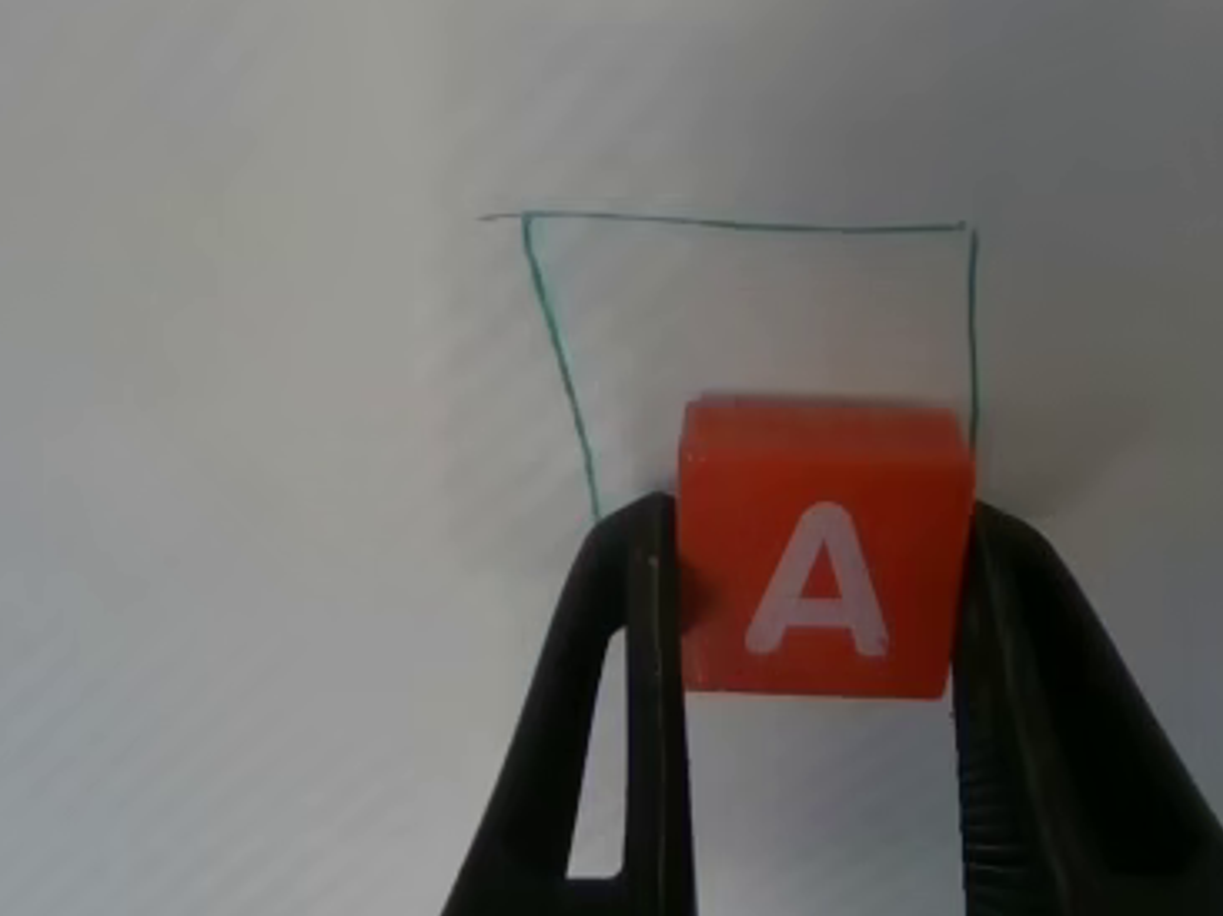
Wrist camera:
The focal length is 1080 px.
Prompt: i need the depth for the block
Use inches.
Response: Close to 4 in.

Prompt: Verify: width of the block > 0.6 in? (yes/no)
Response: yes

